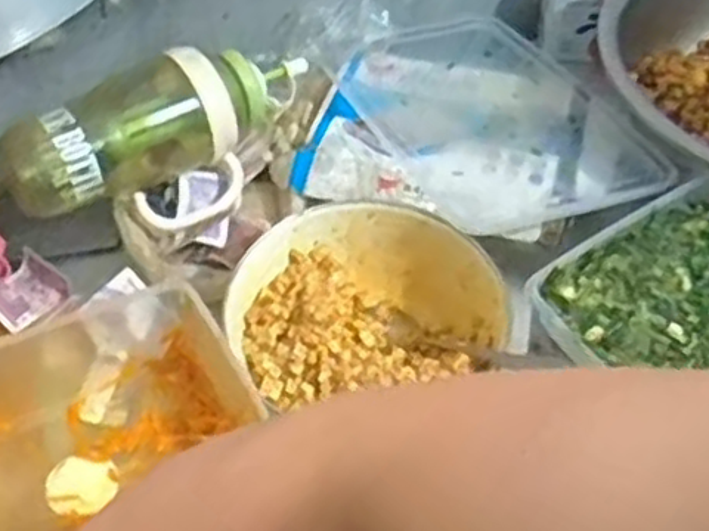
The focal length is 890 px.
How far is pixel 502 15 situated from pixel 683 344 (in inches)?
17.32

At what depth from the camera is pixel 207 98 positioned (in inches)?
29.52

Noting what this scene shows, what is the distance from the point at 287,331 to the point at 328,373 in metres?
0.05

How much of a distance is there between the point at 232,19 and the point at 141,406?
356 millimetres

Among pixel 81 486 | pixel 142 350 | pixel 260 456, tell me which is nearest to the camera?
pixel 260 456

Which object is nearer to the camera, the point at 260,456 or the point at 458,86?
the point at 260,456

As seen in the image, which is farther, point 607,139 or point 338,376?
point 607,139

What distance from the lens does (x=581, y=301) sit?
64.2 centimetres

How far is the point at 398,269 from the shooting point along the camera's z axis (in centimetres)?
72.5

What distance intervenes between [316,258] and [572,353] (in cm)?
21.2

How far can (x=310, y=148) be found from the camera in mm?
786

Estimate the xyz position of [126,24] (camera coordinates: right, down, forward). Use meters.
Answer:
(-0.200, -0.211, 0.765)

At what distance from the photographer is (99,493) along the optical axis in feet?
2.02

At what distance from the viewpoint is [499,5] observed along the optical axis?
36.37 inches

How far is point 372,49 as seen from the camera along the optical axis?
0.86m

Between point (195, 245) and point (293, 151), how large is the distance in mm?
130

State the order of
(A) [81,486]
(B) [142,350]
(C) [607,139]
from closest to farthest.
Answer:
(A) [81,486] → (B) [142,350] → (C) [607,139]

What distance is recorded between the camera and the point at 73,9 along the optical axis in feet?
2.42

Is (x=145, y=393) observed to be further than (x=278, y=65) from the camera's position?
No

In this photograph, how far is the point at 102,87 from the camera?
2.579ft

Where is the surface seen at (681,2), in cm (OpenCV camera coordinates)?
(33.5, -27.0, 90.7)

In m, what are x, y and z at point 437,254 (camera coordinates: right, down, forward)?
(0.066, -0.009, 0.704)

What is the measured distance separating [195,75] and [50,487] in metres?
0.35
